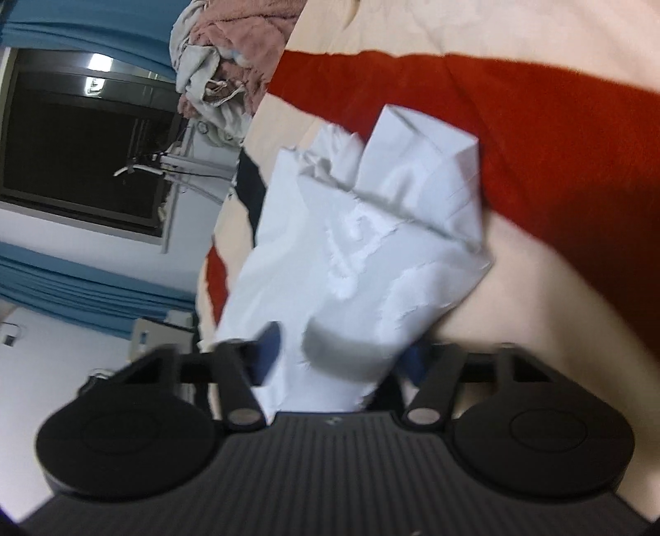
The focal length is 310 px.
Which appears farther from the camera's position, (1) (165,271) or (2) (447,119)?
(1) (165,271)

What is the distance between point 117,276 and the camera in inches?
65.39

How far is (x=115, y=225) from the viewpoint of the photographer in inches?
63.50

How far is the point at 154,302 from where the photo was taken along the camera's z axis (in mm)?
1772

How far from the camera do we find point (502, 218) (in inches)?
4.88

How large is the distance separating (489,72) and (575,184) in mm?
84

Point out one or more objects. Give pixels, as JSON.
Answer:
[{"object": "white garment", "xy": [371, 231]}]

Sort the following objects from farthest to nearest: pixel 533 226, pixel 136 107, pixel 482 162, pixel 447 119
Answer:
1. pixel 136 107
2. pixel 447 119
3. pixel 482 162
4. pixel 533 226

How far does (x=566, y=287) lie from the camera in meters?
0.093

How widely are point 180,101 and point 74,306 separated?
1583mm

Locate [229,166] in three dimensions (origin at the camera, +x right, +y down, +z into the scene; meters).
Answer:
(-0.550, -0.460, 1.475)

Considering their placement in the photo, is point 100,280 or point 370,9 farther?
point 100,280

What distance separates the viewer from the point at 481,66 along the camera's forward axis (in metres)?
0.137

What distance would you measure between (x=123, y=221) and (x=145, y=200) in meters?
0.219

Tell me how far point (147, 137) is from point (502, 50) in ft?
6.308

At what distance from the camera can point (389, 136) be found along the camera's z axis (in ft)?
0.542

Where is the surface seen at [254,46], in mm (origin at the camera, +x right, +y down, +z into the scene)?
(-272, -700, 824)

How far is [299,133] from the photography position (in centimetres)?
35.9
